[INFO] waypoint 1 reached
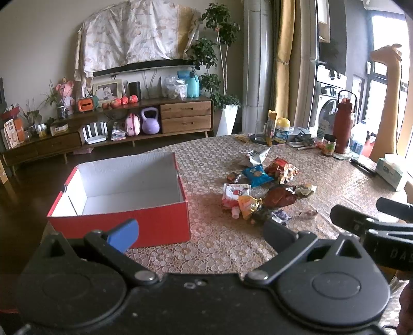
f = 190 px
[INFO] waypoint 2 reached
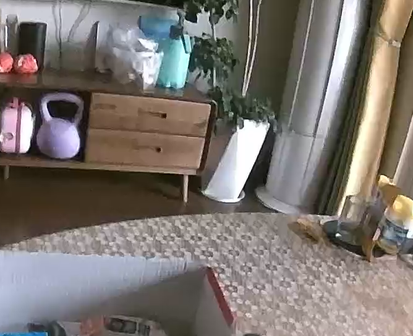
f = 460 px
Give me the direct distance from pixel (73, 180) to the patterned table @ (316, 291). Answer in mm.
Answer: Around 1518 mm.
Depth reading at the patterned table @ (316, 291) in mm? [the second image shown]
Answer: Around 690 mm.
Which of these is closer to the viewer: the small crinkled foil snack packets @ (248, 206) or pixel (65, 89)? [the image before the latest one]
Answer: The small crinkled foil snack packets @ (248, 206).
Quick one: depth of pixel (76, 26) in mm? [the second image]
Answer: Around 1961 mm.
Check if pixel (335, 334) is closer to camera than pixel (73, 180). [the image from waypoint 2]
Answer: Yes.
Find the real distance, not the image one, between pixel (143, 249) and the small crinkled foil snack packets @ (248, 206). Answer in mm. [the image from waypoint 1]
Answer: Around 242 mm.
